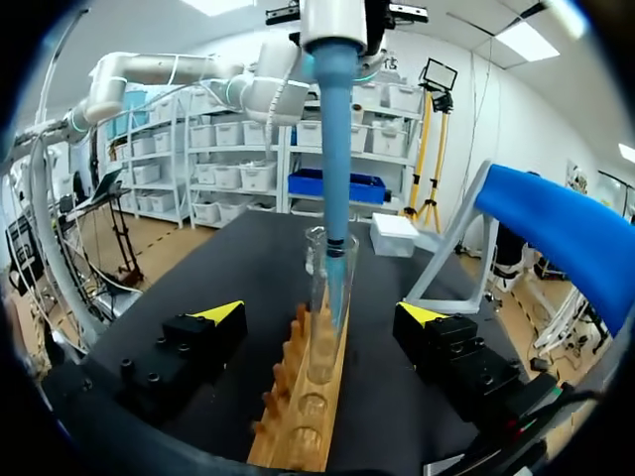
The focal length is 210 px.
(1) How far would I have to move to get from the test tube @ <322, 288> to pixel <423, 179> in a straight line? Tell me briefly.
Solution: The vector from the test tube @ <322, 288> to pixel <423, 179> has a length of 238 cm.
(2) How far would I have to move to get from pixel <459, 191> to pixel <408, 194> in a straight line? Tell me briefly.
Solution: The vector from pixel <459, 191> to pixel <408, 194> has a length of 74 cm.
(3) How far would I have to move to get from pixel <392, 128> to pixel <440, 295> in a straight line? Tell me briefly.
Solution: The vector from pixel <392, 128> to pixel <440, 295> has a length of 143 cm.
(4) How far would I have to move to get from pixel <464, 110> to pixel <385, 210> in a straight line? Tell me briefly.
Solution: The vector from pixel <464, 110> to pixel <385, 210> has a length of 161 cm.
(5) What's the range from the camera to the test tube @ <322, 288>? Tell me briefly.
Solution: The z-distance from the camera to the test tube @ <322, 288> is 10 cm.
